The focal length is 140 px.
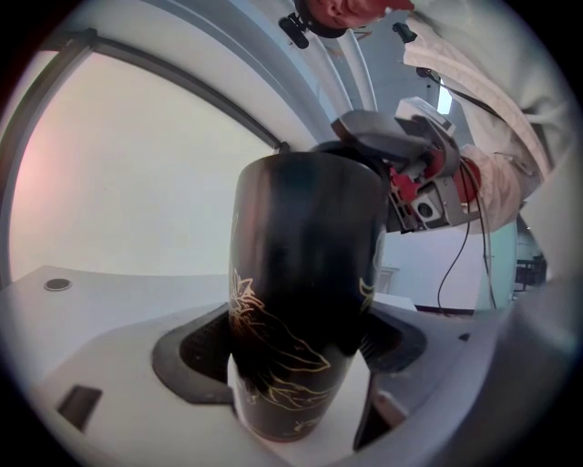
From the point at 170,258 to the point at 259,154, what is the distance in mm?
969

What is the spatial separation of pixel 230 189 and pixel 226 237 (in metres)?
0.323

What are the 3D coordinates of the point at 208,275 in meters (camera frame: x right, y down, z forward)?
(-0.522, 0.252, 0.745)

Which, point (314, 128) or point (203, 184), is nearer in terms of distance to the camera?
point (203, 184)

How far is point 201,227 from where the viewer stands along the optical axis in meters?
0.712

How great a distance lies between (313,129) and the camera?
3.376 feet

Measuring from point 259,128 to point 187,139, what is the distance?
56.0 cm

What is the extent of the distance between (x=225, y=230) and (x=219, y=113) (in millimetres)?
821

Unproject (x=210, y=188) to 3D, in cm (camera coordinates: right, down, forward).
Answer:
(-50.1, -27.6, 74.0)

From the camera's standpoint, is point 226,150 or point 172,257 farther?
point 226,150

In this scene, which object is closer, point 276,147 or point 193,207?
point 193,207

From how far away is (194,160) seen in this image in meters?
0.637

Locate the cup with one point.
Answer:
(305, 275)

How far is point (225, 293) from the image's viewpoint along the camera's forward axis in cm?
34.9

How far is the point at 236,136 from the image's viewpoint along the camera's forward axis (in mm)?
838

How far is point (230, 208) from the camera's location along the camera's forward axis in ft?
2.835

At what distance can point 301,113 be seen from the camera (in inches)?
33.59

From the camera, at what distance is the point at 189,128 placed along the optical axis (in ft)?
1.869
